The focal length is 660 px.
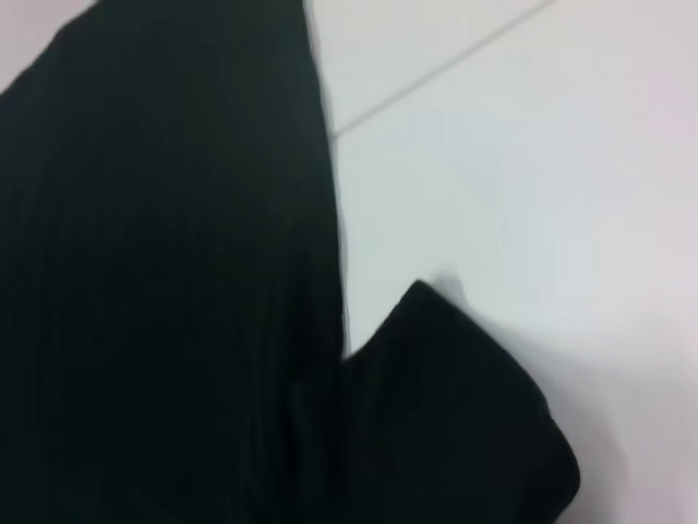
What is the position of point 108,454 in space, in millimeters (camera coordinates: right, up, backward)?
(-134, -103, -361)

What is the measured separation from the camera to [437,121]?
0.314m

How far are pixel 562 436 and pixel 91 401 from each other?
275 mm

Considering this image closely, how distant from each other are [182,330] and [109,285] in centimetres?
8.5

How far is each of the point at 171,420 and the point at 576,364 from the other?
0.681 feet

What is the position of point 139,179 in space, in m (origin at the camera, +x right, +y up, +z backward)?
(-0.145, 0.056, -0.443)

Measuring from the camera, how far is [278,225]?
0.349 m

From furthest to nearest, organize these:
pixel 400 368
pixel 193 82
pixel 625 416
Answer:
pixel 193 82
pixel 400 368
pixel 625 416

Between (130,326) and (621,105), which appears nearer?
(621,105)

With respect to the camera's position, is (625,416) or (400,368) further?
(400,368)

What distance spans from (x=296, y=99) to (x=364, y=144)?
2.65 inches

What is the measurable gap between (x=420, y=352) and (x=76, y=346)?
0.806 ft

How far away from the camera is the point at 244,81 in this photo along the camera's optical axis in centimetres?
41.4

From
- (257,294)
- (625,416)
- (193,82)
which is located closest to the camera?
(625,416)

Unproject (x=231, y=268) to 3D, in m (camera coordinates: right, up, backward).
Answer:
(-0.067, -0.002, -0.358)

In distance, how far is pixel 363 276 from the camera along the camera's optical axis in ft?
1.016

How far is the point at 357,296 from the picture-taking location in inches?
12.10

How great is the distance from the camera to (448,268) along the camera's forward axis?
28.6cm

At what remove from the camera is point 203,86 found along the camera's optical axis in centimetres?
43.9

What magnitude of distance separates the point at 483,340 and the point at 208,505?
0.497 feet

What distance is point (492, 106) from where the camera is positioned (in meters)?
0.298

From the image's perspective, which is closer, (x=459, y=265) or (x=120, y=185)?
(x=459, y=265)

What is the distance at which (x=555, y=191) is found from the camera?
266 millimetres
